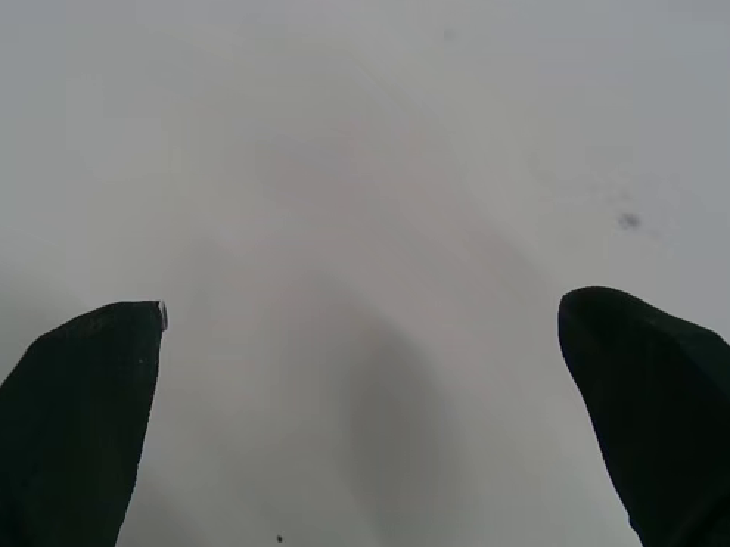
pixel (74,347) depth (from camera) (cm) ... 7
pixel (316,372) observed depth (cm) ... 14
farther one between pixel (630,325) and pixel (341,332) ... pixel (341,332)
